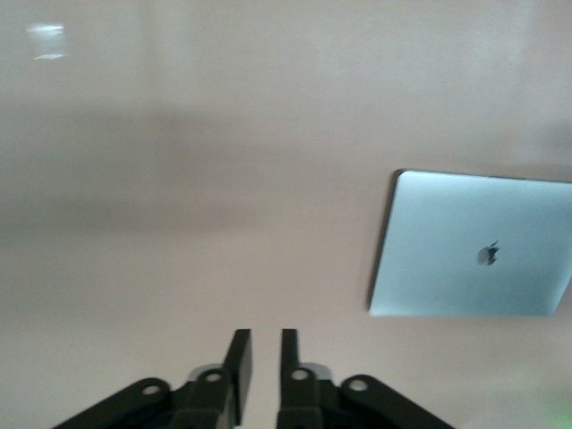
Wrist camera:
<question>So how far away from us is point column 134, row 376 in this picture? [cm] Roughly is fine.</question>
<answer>49 centimetres.</answer>
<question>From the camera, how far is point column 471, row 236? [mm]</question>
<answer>469 millimetres.</answer>
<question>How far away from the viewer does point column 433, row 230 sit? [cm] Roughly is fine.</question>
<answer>46 centimetres.</answer>
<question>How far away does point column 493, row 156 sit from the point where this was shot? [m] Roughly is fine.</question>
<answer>0.44 metres.</answer>
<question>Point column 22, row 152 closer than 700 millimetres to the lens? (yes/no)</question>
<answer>Yes.</answer>
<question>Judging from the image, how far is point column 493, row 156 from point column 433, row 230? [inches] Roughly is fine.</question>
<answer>5 inches.</answer>
